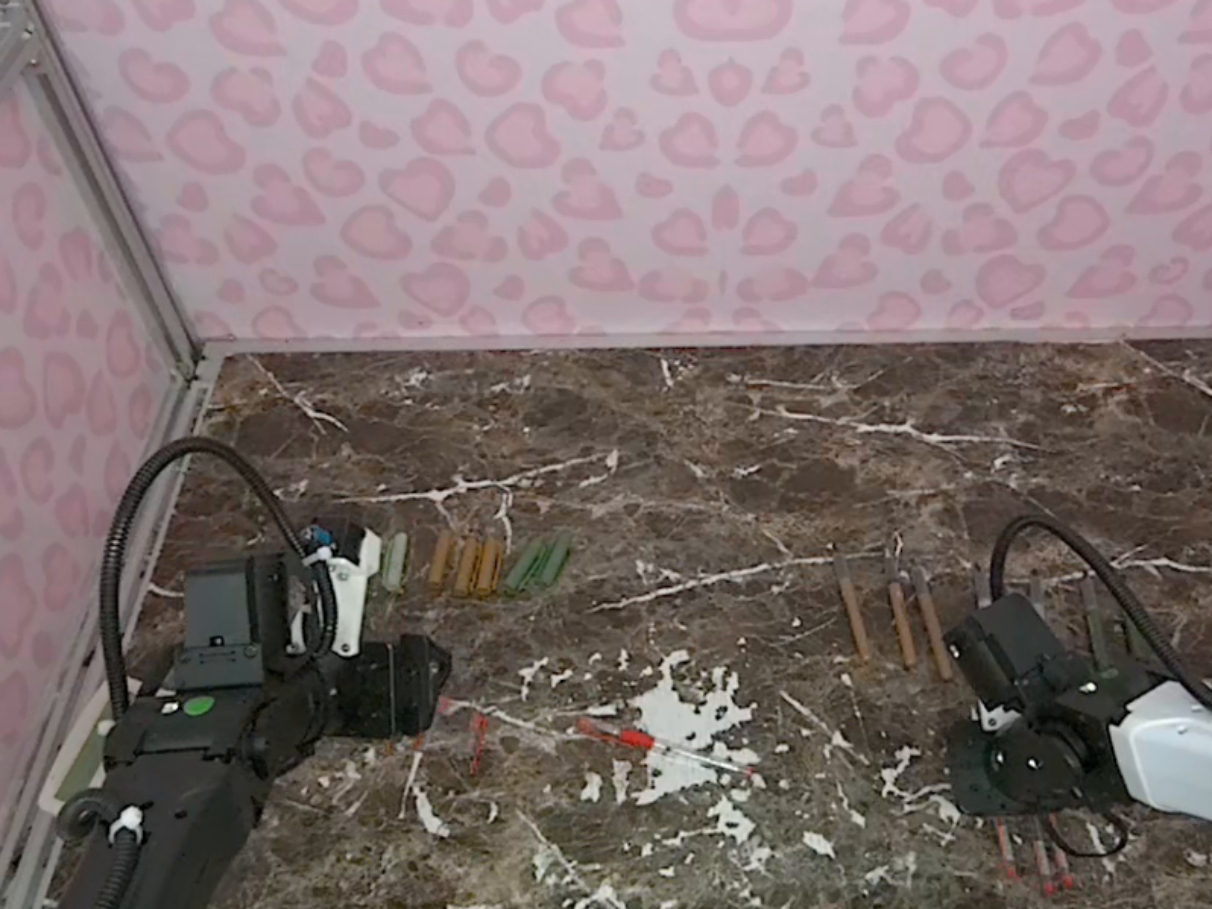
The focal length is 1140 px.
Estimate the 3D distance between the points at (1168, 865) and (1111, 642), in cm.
19.4
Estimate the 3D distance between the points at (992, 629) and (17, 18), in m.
0.895
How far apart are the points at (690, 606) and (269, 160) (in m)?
0.588
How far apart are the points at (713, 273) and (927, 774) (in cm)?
55.5
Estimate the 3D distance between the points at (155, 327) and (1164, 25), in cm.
103.0
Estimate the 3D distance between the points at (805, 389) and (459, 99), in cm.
44.9
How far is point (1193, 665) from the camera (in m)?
0.987
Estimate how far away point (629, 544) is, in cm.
106.7
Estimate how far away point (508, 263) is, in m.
1.190
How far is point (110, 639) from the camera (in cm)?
63.1
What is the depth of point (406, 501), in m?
1.106
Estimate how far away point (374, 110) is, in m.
1.058
